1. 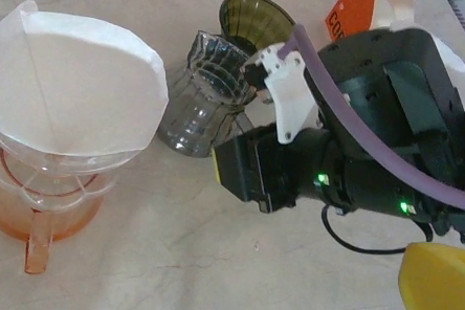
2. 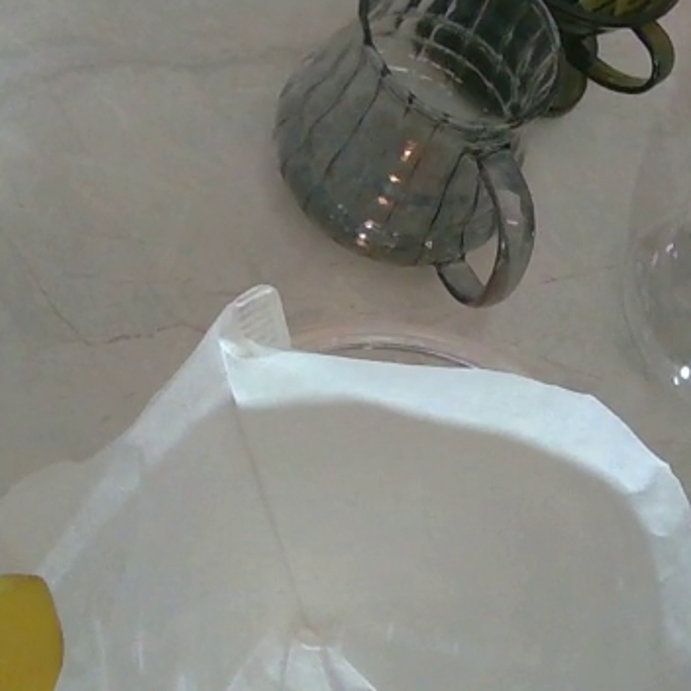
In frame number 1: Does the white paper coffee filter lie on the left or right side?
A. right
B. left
B. left
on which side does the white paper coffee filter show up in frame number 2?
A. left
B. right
B. right
